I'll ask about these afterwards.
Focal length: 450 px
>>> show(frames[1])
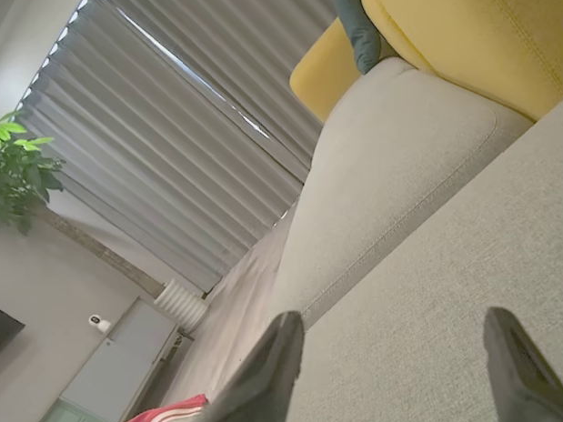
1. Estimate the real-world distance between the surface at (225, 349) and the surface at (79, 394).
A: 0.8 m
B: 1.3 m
A
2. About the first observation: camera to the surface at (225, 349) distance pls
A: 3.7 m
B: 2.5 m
B
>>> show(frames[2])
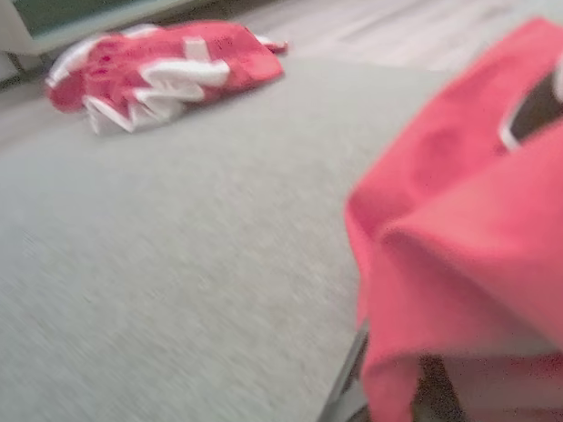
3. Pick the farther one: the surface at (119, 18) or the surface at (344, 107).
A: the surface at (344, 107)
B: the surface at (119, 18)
B
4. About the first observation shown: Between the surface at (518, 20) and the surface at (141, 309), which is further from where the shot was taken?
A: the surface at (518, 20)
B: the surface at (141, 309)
B
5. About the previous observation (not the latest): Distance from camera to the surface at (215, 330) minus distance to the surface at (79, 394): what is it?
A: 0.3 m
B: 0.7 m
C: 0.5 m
C
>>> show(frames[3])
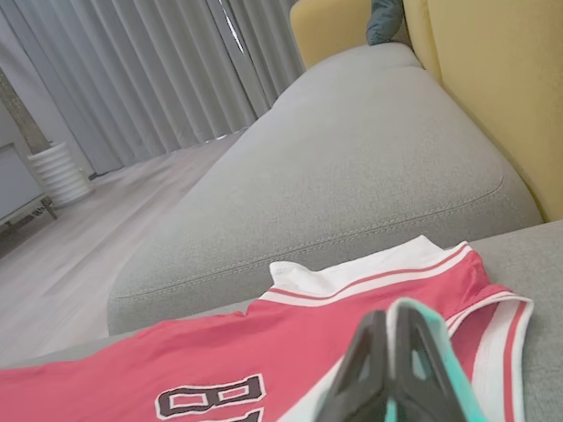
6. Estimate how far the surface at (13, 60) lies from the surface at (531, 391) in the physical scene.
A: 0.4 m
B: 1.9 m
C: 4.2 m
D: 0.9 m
C
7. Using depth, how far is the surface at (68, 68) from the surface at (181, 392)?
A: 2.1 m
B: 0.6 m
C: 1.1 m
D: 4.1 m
D
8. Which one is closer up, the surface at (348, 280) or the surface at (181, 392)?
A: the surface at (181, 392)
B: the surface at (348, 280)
A
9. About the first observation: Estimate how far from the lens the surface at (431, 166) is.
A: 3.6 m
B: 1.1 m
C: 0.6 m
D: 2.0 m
C
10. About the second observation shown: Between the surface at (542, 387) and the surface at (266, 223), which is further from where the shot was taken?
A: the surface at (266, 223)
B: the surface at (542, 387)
A
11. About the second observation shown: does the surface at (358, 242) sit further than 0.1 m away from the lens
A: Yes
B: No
A
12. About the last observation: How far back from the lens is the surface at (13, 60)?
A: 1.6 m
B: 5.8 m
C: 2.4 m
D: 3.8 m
D
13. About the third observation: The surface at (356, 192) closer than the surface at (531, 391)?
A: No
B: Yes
A
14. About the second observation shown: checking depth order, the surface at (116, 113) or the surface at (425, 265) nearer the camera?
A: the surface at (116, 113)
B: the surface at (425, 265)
B
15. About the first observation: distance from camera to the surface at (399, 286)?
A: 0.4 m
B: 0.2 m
A
